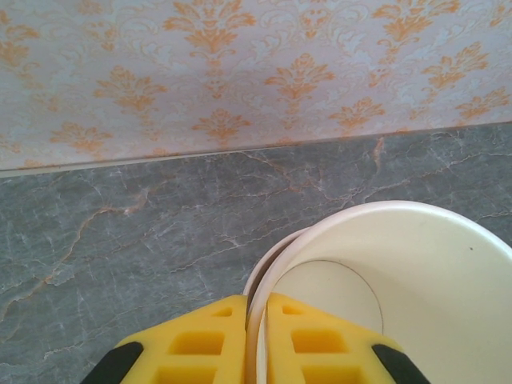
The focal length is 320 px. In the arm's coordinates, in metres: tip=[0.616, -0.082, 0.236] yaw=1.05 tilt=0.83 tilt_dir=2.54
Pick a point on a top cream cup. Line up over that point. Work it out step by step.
Top cream cup: at (416, 264)
Going straight down, the gripper lands at: (256, 309)
Offset right in the picture ≈ 0.060 m
Offset up in the picture ≈ 0.015 m
Picture right, in the arm's axes = (cos(yaw), sin(yaw)) = (cos(1.05), sin(1.05)) = (0.498, 0.867)
Picture up, in the arm's axes = (-sin(yaw), cos(yaw)) = (-0.867, 0.498)
Move = offset right × picture right + offset up × picture up = 0.060 × (0.498, 0.867) + 0.015 × (-0.867, 0.498) = (0.017, 0.059) m
Target = tip + move = (0.616, -0.082) + (0.017, 0.059) = (0.633, -0.023) m
Length of the move = √(0.017² + 0.059²) = 0.061 m
Lined up before the move (within 0.02 m)? 0.061 ≥ 0.02, so no
